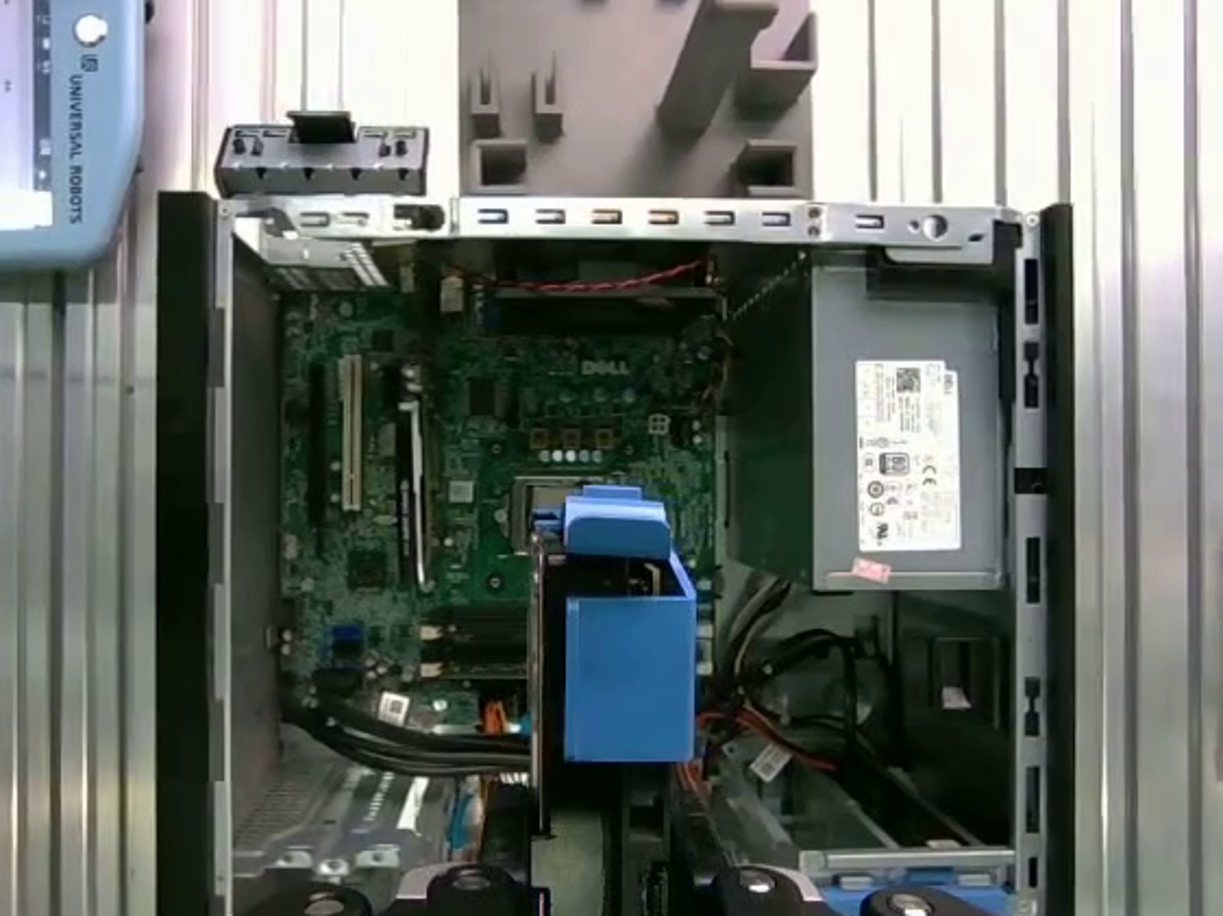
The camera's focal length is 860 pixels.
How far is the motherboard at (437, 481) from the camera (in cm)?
48.4
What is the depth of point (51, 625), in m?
0.49
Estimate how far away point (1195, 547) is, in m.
0.52
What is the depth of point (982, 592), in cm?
37.8
